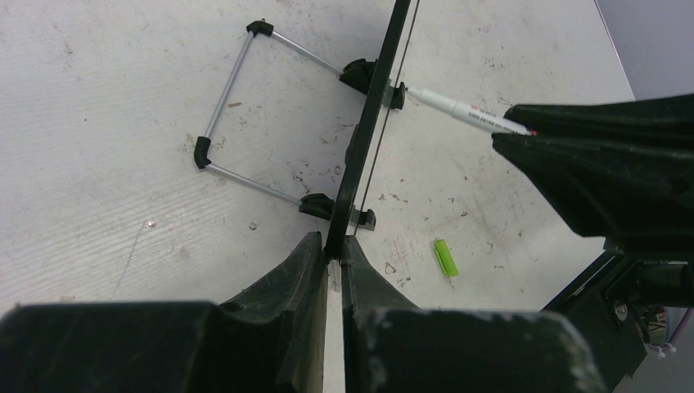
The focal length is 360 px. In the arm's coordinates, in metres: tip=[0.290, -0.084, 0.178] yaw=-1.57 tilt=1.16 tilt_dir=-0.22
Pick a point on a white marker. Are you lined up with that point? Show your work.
White marker: pixel (468, 114)
Spot straight below the gripper: (249, 259)
Error right in the picture: about 0.082 m
Error up in the picture: about 0.076 m
Picture right, in the arm's axes = (cos(yaw), sin(yaw)) = (cos(-1.57), sin(-1.57)) = (0.001, -1.000)
Picture up, in the arm's axes = (-sin(yaw), cos(yaw)) = (1.000, 0.001)
Move = error right * picture right + error up * picture up = 0.082 * (0.001, -1.000) + 0.076 * (1.000, 0.001) = (0.076, -0.082) m
New position = tip + move = (0.290, -0.084) + (0.076, -0.082) = (0.366, -0.166) m
Length of the move = sqrt(0.076^2 + (-0.082)^2) = 0.112 m
Lined up (within 0.02 m)? 0.112 >= 0.02, so no
